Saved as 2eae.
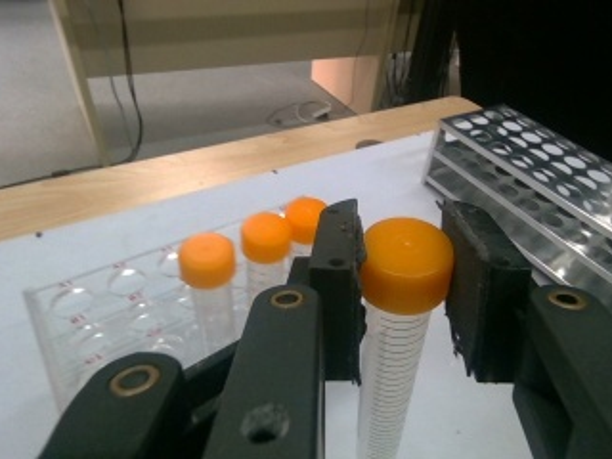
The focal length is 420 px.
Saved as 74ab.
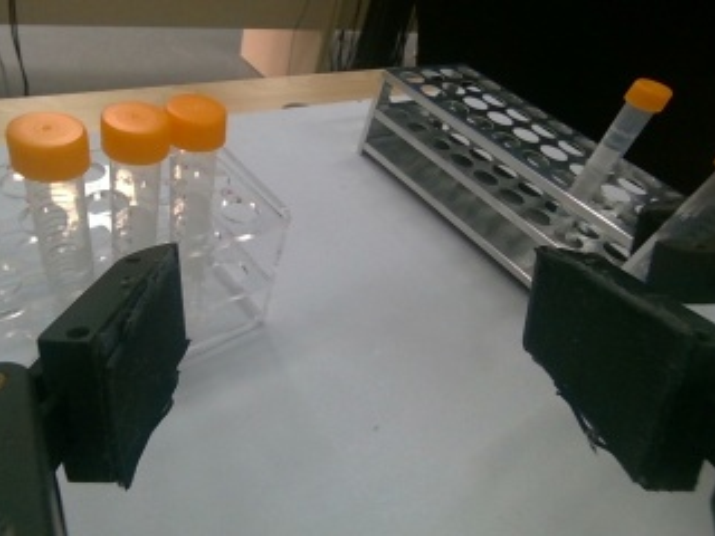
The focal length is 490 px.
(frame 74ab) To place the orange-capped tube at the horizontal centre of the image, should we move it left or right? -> right
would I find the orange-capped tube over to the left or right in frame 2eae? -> right
